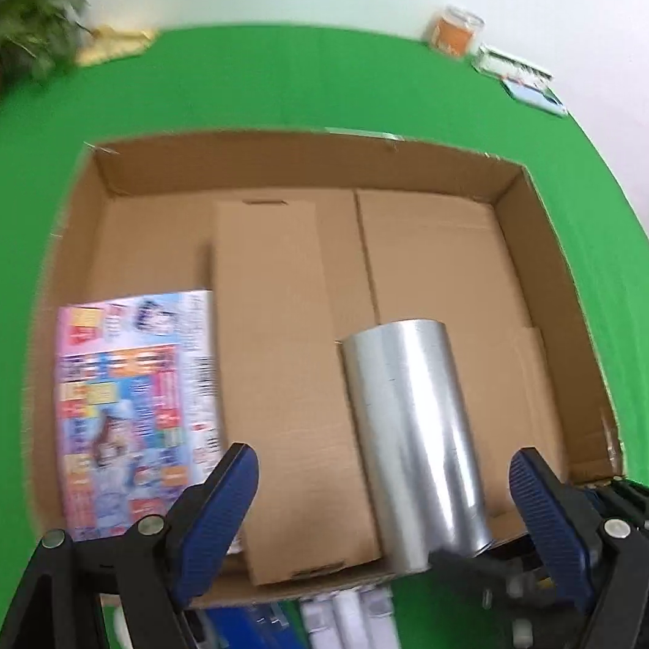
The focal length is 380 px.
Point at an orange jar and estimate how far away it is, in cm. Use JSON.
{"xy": [456, 32], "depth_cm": 55.3}
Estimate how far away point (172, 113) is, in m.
0.365
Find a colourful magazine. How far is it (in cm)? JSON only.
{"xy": [134, 405], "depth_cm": 21.4}
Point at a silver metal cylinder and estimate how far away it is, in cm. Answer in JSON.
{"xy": [416, 442], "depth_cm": 21.4}
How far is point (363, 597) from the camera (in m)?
0.230
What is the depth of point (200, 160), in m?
0.297
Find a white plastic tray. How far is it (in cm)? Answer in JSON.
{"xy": [355, 638], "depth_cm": 21.8}
